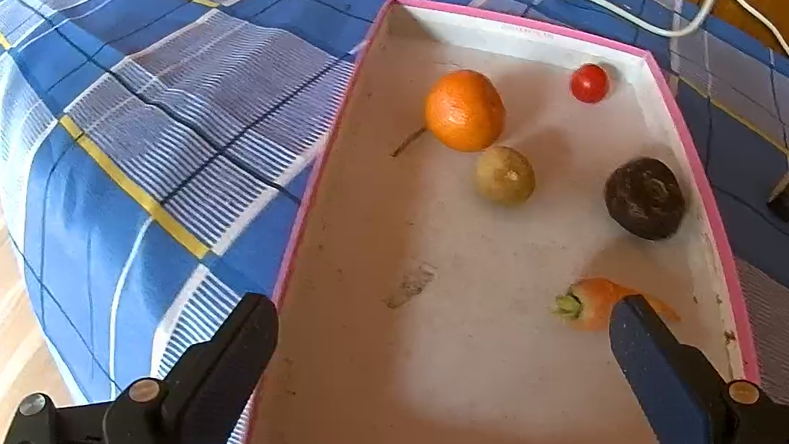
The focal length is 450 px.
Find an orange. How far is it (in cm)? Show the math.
Pixel: (464, 106)
Edges: (436, 83), (496, 139)
Apparent span = √((496 - 436)² + (139 - 83)²) = 82 px
True span ≈ 4.0 cm
Distance = focal length × true span / apparent span = 450 × 4.0 / 82 = 22.0 cm
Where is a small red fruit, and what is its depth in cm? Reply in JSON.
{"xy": [588, 80], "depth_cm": 26.3}
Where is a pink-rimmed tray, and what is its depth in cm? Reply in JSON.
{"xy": [436, 436], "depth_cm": 13.9}
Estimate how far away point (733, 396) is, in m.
0.06
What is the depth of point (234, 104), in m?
0.23
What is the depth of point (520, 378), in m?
0.16
